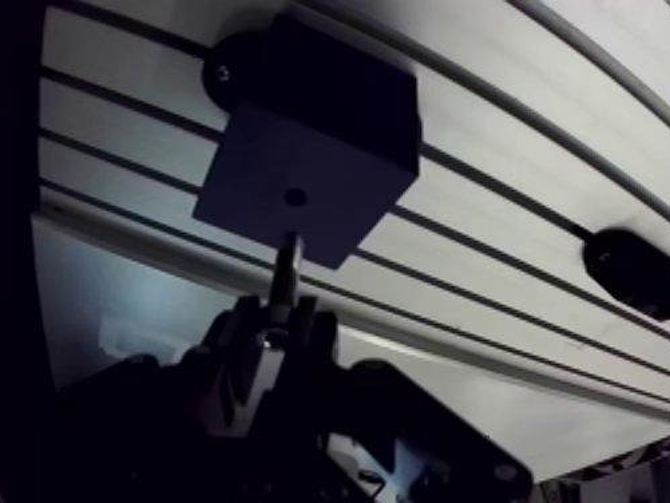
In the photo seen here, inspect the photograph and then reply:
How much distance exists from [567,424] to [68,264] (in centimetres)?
56.8

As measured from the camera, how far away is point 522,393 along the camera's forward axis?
49.3 cm

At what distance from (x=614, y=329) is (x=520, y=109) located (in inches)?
9.98

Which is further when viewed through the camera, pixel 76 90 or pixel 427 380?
pixel 427 380

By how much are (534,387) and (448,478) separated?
0.425 meters

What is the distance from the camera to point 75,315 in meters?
0.444

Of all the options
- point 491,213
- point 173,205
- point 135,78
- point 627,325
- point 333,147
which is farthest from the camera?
point 627,325

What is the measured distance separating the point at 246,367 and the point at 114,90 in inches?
7.44

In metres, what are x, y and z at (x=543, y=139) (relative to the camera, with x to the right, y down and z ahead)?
(0.112, -0.061, 0.256)

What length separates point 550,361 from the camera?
0.461 metres

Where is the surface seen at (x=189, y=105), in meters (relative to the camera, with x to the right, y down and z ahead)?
(-0.080, -0.080, 0.265)

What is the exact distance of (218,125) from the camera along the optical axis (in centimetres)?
27.4

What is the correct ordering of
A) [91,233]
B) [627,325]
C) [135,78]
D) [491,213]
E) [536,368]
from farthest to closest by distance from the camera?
1. [536,368]
2. [627,325]
3. [91,233]
4. [491,213]
5. [135,78]

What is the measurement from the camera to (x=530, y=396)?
495 millimetres

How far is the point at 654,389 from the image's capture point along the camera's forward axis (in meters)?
0.492

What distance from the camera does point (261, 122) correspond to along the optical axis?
182 millimetres

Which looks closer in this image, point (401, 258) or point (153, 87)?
point (153, 87)

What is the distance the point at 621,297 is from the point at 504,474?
27.0cm

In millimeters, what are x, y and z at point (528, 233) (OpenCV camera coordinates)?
(125, -12, 316)

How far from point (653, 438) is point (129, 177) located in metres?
0.717

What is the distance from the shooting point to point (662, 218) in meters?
0.287

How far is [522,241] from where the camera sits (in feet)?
1.059

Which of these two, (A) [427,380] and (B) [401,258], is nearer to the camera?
(B) [401,258]
